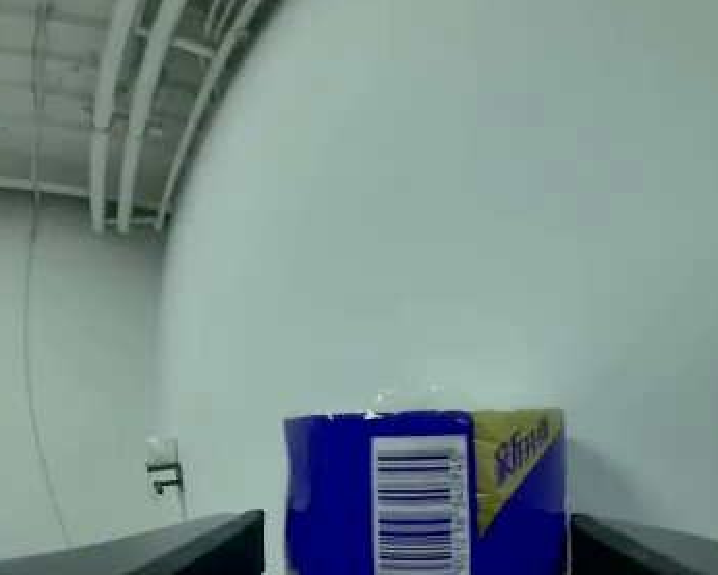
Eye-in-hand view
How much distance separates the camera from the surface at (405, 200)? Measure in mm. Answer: around 217 millimeters
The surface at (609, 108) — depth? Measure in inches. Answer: around 4.6 inches
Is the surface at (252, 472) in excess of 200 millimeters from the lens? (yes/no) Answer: yes
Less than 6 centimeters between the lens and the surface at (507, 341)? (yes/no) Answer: no
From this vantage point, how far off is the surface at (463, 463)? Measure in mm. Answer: around 56 millimeters
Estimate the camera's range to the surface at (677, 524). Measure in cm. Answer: around 5.6 centimeters
